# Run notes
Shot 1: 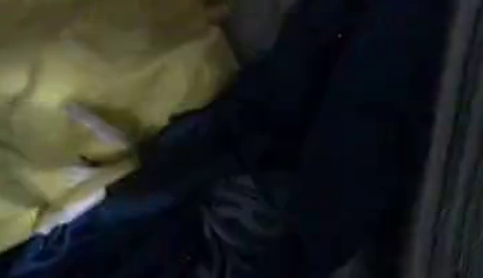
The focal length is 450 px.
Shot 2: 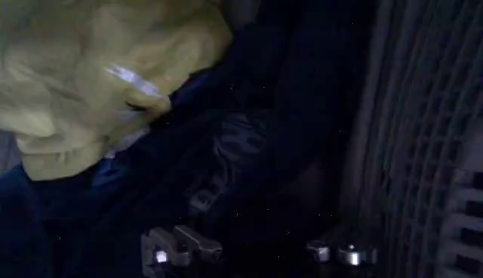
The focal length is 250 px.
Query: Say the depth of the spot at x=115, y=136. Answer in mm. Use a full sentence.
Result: From where the picture was taken, the spot at x=115, y=136 is about 220 millimetres away.
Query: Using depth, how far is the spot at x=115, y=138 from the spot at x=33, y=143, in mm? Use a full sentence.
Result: The spot at x=115, y=138 and the spot at x=33, y=143 are 85 millimetres apart.
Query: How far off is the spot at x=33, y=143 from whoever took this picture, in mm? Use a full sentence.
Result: The range from the camera to the spot at x=33, y=143 is 233 millimetres.
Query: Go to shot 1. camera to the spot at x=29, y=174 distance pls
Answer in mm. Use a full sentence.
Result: Along the camera's viewing axis, the spot at x=29, y=174 is 237 millimetres out.
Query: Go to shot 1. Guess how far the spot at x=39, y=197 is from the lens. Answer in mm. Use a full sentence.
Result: The estimated depth of the spot at x=39, y=197 from the camera is 241 millimetres.
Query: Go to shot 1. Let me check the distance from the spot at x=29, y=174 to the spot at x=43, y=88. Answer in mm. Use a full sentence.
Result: In the real scene, the spot at x=29, y=174 and the spot at x=43, y=88 are separated by 52 millimetres, point to point.
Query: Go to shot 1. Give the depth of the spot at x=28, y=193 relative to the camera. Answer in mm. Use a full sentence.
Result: The estimated depth of the spot at x=28, y=193 from the camera is 240 millimetres.
